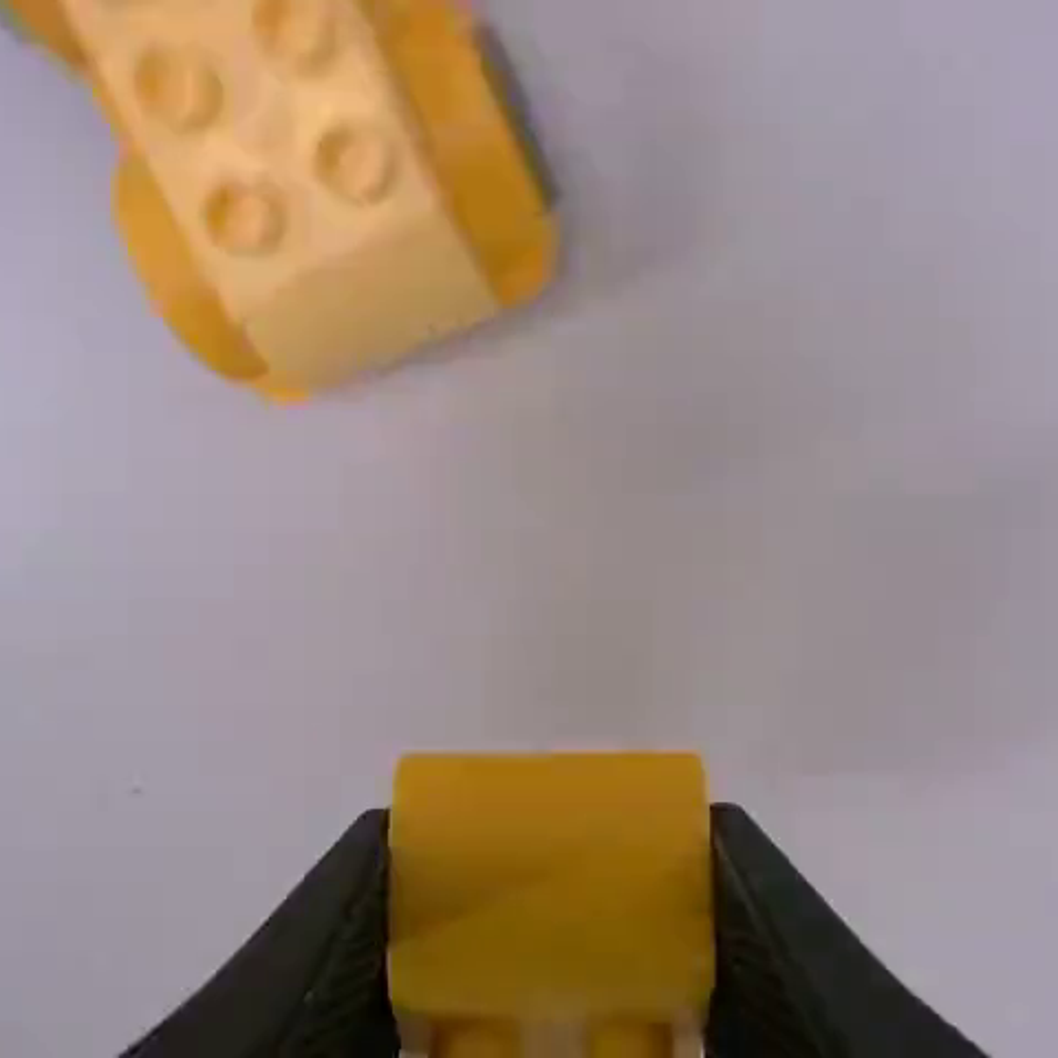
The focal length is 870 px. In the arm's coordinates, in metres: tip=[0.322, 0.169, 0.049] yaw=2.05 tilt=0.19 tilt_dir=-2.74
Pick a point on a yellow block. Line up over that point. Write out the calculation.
Yellow block: pixel (552, 913)
Where the gripper would land: (560, 856)
Offset right in the picture ≈ -0.001 m
Offset up in the picture ≈ 0.003 m
Picture right, in the arm's axes = (cos(yaw), sin(yaw)) = (cos(2.05), sin(2.05)) = (-0.461, 0.887)
Picture up, in the arm's axes = (-sin(yaw), cos(yaw)) = (-0.887, -0.461)
Move = offset right × picture right + offset up × picture up = -0.001 × (-0.461, 0.887) + 0.003 × (-0.887, -0.461) = (-0.002, -0.002) m
Target = tip + move = (0.322, 0.169) + (-0.002, -0.002) = (0.320, 0.167) m
Distance to move = √((-0.002)² + (-0.002)²) = 0.003 m
Lined up to begin with (within 0.02 m)? 0.003 < 0.02, so yes
